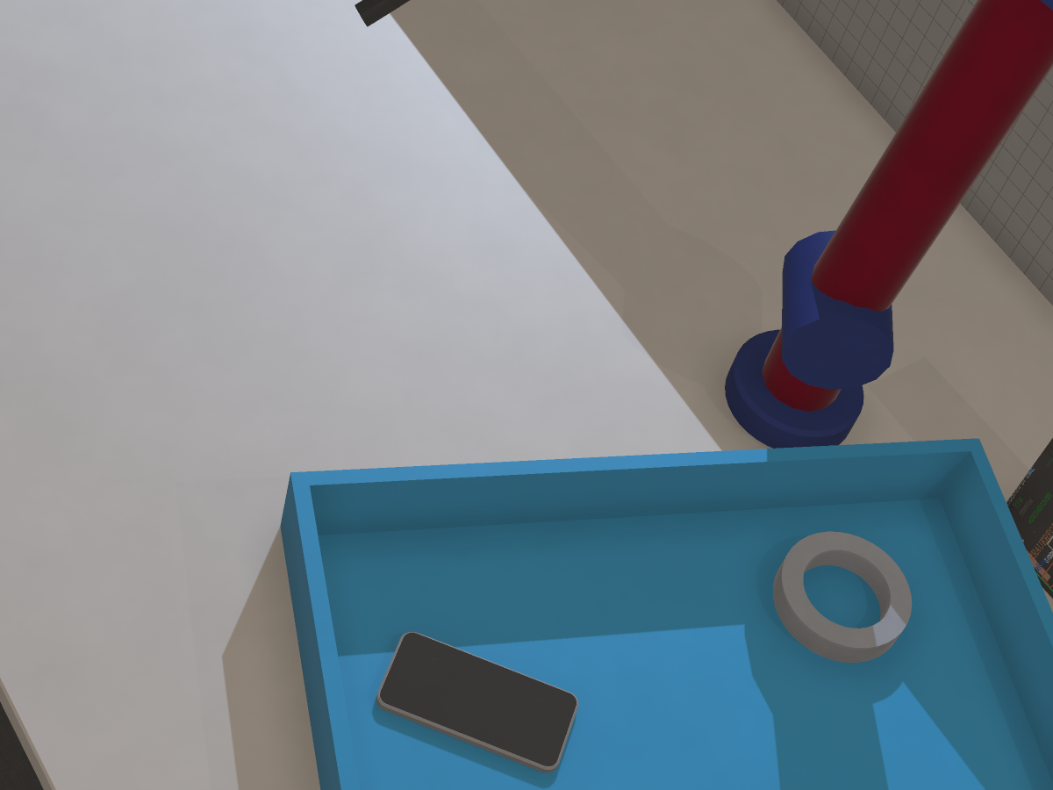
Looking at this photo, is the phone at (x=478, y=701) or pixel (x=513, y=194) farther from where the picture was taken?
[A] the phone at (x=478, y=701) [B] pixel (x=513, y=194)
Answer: B
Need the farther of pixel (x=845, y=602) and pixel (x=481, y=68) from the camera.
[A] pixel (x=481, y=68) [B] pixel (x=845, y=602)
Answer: A
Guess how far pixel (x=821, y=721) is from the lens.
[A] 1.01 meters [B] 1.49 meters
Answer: B
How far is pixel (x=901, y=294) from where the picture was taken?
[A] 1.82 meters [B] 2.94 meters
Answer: A
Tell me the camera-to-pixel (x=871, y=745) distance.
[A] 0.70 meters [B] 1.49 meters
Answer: B
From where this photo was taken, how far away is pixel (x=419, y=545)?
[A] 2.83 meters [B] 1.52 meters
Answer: B
